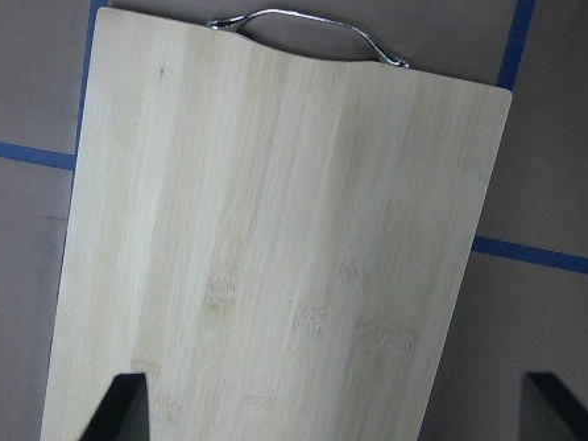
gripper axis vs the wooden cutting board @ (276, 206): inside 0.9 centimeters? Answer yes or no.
no
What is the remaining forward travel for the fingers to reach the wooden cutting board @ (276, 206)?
206 millimeters
